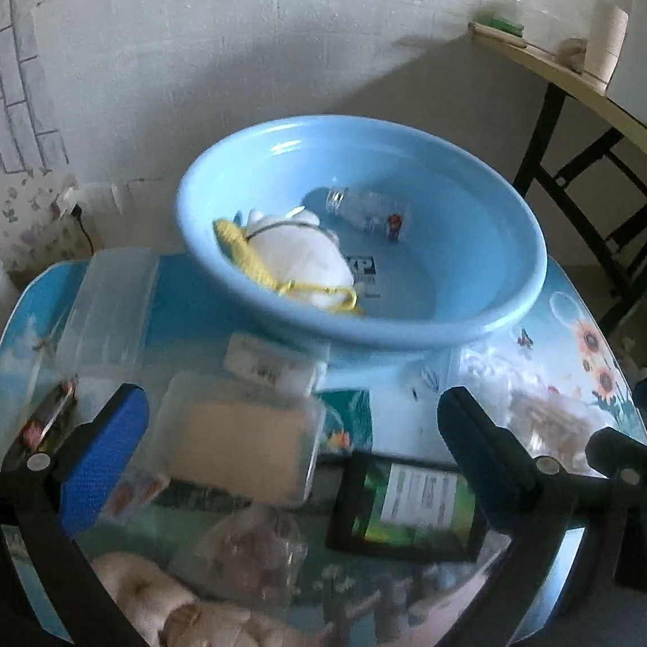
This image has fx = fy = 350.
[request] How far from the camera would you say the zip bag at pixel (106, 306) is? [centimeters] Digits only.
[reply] 22.8
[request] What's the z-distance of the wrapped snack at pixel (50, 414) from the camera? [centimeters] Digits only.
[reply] 17.7
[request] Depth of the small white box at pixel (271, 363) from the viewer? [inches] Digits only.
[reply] 6.7
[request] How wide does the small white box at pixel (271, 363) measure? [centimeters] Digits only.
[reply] 2.2
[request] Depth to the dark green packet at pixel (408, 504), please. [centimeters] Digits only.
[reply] 15.0
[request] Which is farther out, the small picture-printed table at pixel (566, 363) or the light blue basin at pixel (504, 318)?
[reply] small picture-printed table
